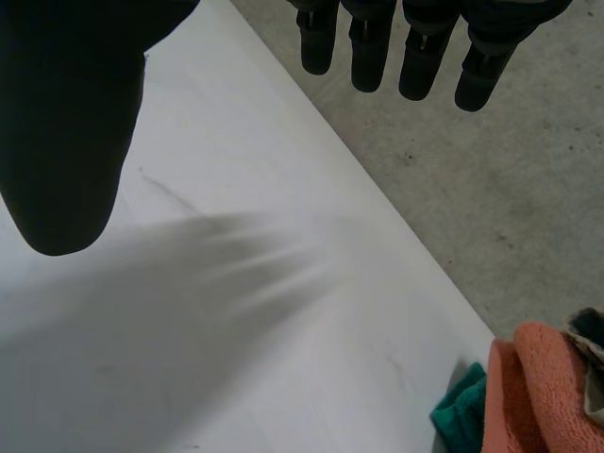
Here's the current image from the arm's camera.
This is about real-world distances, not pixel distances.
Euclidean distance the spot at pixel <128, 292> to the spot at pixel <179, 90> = 22.6 cm
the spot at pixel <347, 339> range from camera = 27.5 cm
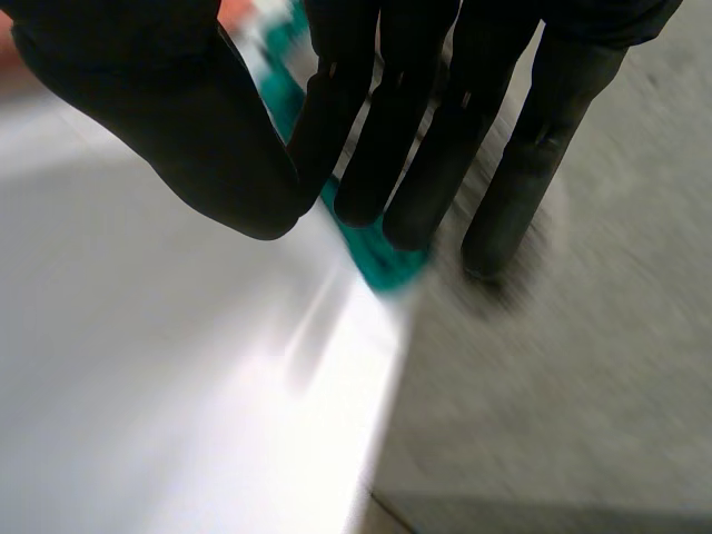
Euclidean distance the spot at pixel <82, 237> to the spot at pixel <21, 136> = 3.5 cm
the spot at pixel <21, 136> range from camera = 13.1 cm
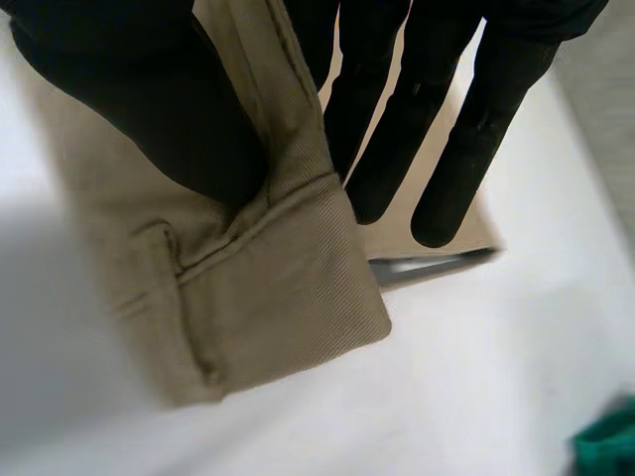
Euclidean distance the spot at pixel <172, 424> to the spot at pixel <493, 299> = 26.3 cm
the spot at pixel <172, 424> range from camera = 16.1 cm
